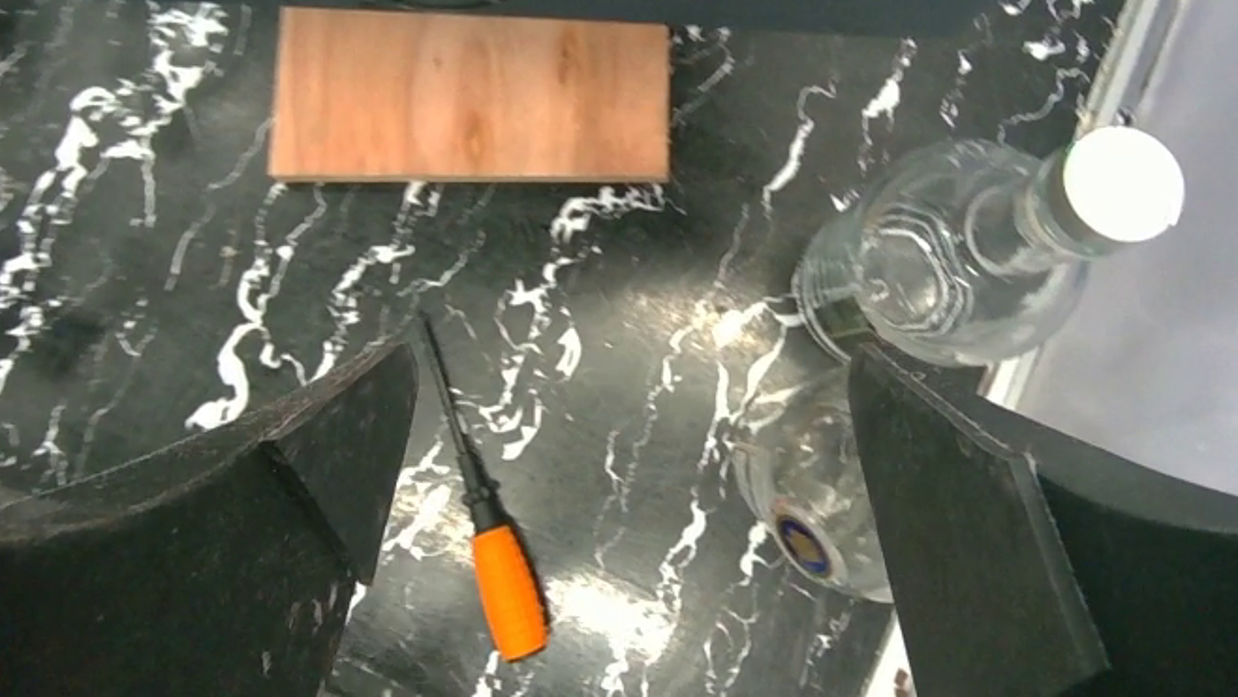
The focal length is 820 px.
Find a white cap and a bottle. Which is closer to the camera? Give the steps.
White cap: at (1118, 166), depth ≈ 22.3 cm
Bottle: at (942, 273), depth ≈ 30.8 cm
Compare the depths: 22.3 < 30.8
Closer to the camera: white cap
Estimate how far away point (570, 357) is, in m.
0.450
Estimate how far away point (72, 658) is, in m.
0.061
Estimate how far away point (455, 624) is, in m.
0.426
